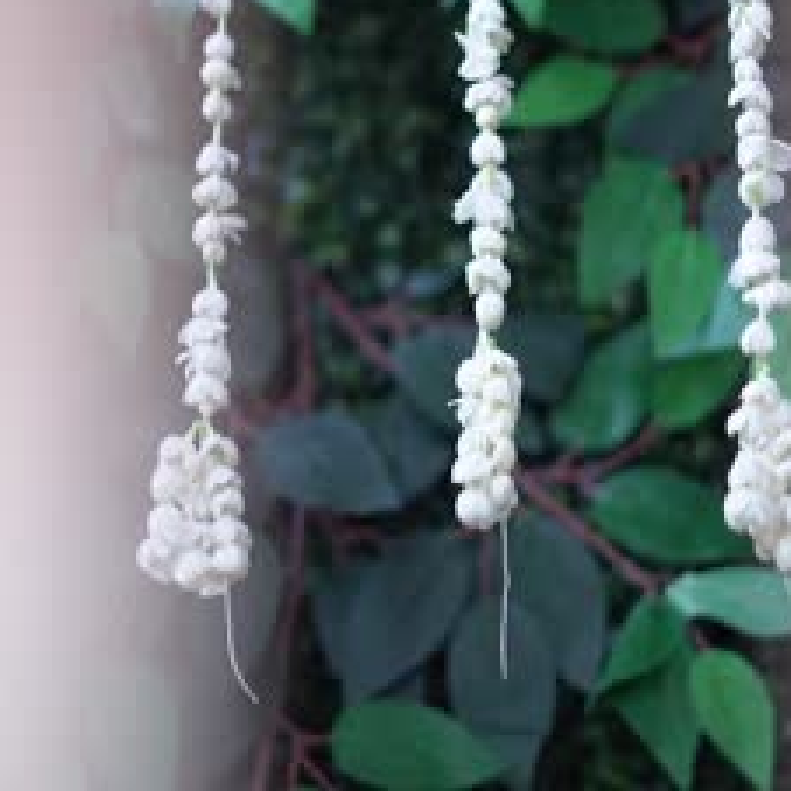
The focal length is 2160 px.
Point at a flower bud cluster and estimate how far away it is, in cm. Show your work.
Pixel: (775, 477)
Edges: (761, 376), (785, 572)
Span in pixels = sqrt((785 - 761)^2 + (572 - 376)^2) = 197 px
Physical span ≈ 5.5 cm
Distance from the camera = focal length * physical span / span in pixels = 2160 * 5.5 / 197 = 60.3 cm
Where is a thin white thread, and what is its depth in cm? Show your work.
Pixel: (505, 596)
Edges: (505, 519), (505, 680)
Span in pixels = 680 - 519 = 161 px
Physical span ≈ 5.1 cm
Distance from the camera = focal length * physical span / span in pixels = 2160 * 5.1 / 161 = 68.4 cm
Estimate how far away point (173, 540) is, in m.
0.63
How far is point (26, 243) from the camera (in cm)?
64.1
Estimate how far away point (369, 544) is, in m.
0.72
